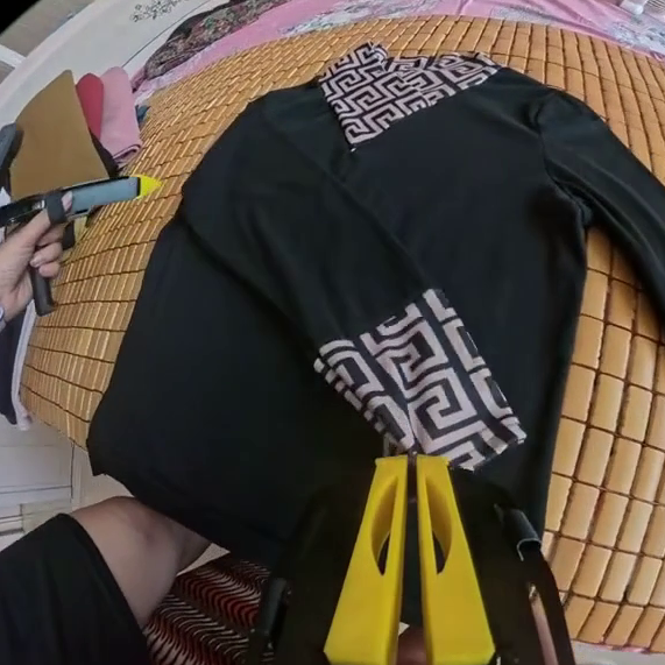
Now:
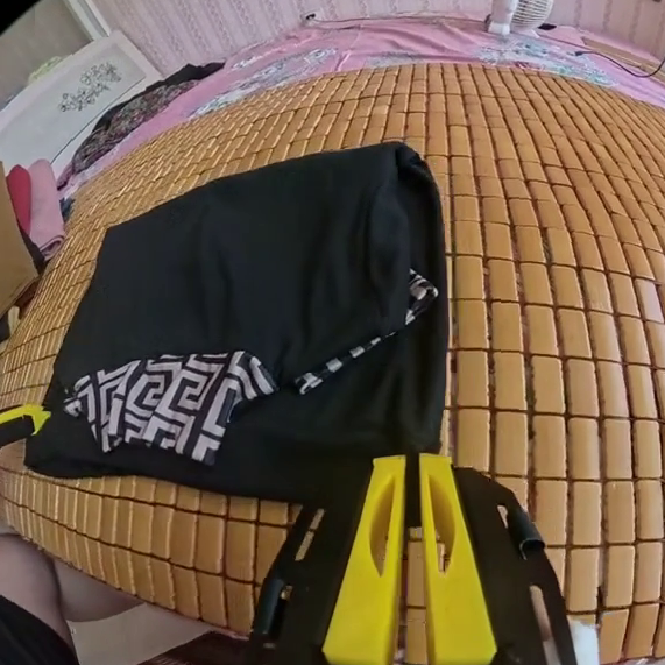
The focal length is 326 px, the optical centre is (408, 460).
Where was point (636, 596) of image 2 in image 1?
[651, 600]
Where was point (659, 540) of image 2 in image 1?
out of view
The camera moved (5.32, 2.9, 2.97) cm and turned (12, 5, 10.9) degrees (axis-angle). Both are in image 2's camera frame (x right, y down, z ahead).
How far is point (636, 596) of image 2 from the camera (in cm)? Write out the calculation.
Same point in image 1: (651, 600)
Lens distortion: too large to triangulate
Depth ~ 16.3 cm
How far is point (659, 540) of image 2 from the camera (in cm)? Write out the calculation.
Same point in image 1: out of view, so can't triangulate
Depth ~ 16.8 cm
